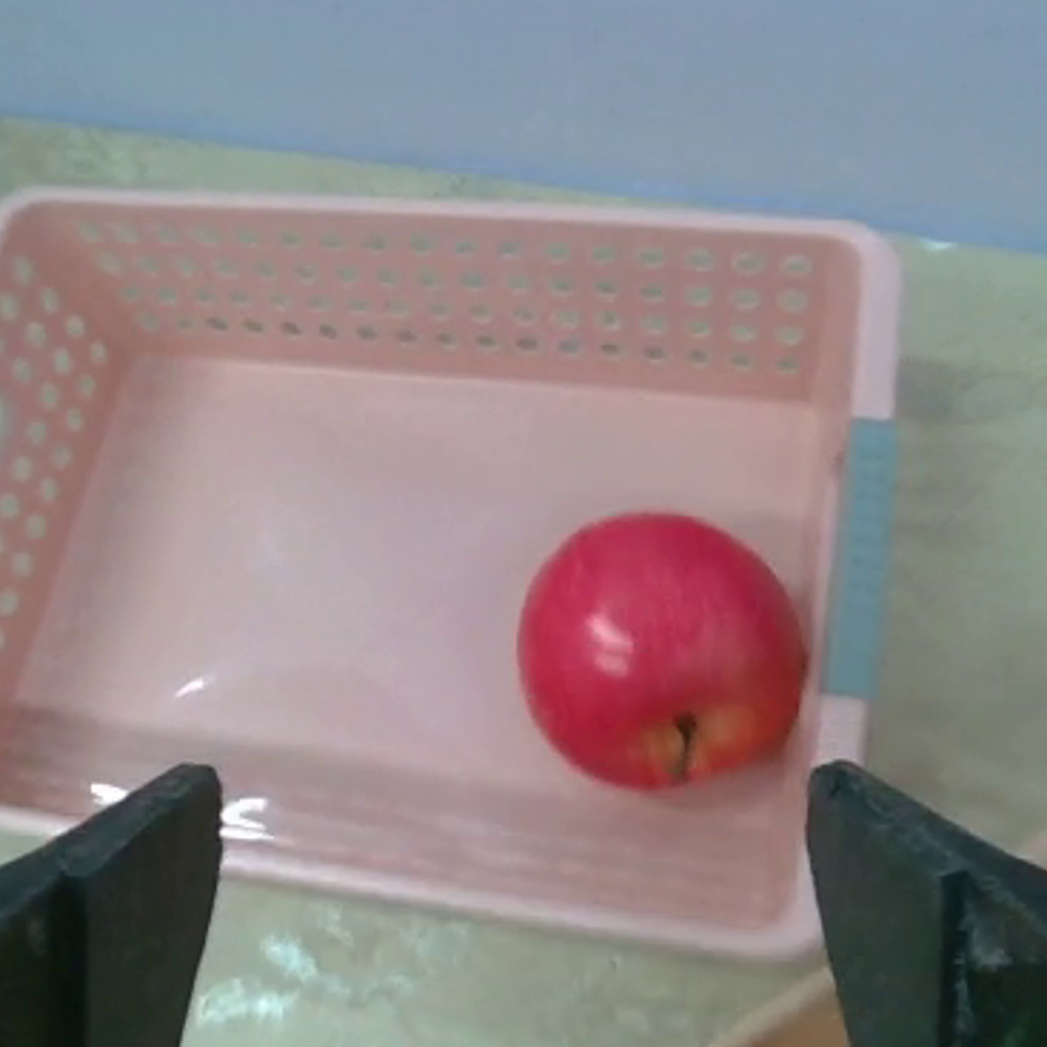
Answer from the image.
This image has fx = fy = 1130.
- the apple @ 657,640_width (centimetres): 7.6
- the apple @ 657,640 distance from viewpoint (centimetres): 29.0
